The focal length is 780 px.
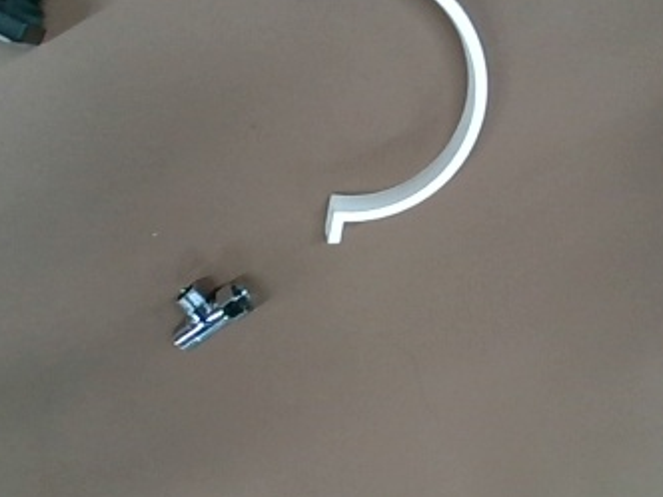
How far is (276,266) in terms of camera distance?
1.753 ft

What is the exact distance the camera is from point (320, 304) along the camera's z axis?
1.797 ft

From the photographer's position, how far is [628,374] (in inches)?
22.87

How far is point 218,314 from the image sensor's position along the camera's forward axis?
0.533m

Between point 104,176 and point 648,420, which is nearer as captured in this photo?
point 104,176

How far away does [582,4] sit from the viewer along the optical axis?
47.0cm

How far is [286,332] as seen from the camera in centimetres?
55.6

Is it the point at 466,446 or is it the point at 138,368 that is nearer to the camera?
the point at 138,368

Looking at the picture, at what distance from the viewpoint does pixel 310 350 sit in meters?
0.562

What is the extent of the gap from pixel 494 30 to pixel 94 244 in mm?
293

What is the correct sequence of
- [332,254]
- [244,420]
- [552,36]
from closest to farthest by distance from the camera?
[552,36] < [332,254] < [244,420]

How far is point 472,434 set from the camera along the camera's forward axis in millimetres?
599

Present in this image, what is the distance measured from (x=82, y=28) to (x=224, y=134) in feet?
0.339

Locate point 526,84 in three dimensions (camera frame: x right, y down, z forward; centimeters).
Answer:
(12.3, -10.3, 48.9)

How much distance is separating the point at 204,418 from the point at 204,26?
28.6cm

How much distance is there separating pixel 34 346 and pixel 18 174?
0.422ft

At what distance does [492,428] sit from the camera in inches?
23.50

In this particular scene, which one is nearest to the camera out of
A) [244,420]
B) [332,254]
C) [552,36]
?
[552,36]

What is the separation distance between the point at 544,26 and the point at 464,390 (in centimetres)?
26.7

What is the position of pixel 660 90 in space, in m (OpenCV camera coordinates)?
(0.210, -0.101, 0.493)

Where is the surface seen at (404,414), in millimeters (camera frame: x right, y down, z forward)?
(56, 127, 589)

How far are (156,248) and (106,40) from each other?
0.137 meters

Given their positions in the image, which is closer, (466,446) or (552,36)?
(552,36)
